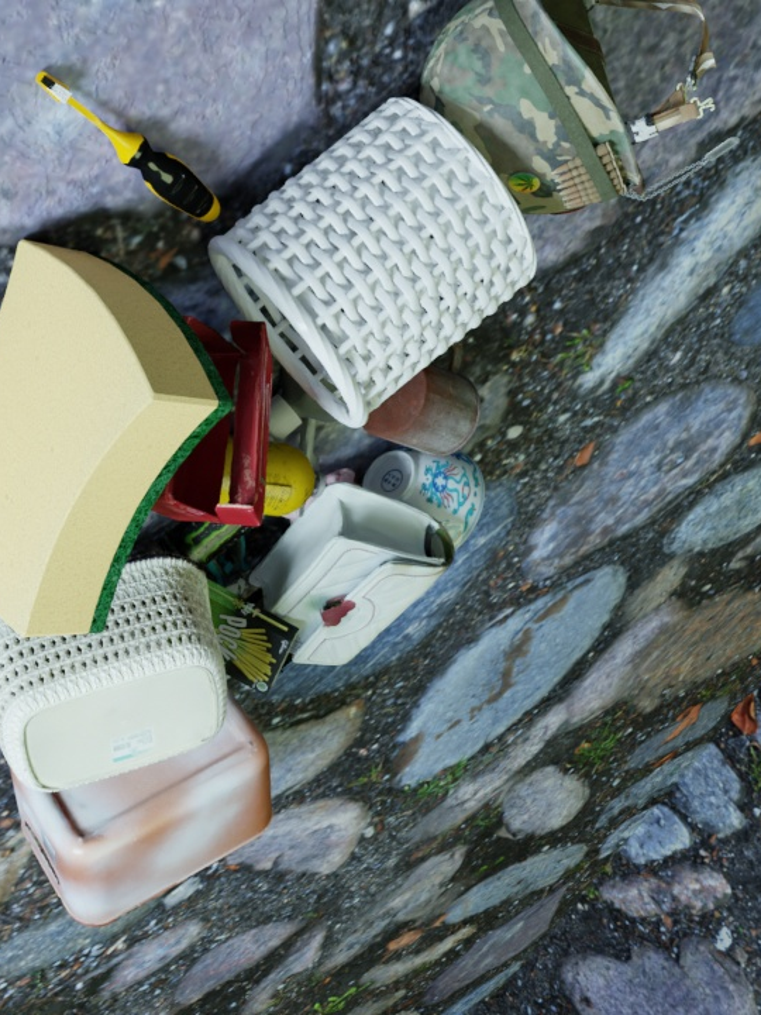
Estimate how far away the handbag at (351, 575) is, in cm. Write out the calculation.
Edge pixels: (434, 519), (292, 660)
True span ≈ 20.4 cm
Apparent span = √((434 − 292)² + (660 − 519)²) = 200 px
Focal length ≈ 1290 px
Depth = focal length × true span / apparent span = 1290 × 20.4 / 200 = 131.6 cm
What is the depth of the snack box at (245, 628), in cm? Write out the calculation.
Edge pixels: (205, 584), (294, 635)
True span ≈ 10.5 cm
Apparent span = √((294 − 205)² + (635 − 584)²) = 103 px
Depth = focal length × true span / apparent span = 1290 × 10.5 / 103 = 131.5 cm
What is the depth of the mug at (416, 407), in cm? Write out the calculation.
Edge pixels: (374, 409), (469, 440)
True span ≈ 10.0 cm
Apparent span = √((469 − 374)² + (440 − 409)²) = 100 px
Depth = focal length × true span / apparent span = 1290 × 10.0 / 100 = 129.0 cm
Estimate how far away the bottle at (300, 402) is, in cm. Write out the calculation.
Edge pixels: (276, 392), (425, 399)
True span ≈ 14.1 cm
Apparent span = √((425 − 276)² + (399 − 392)²) = 149 px
Depth = focal length × true span / apparent span = 1290 × 14.1 / 149 = 122.1 cm
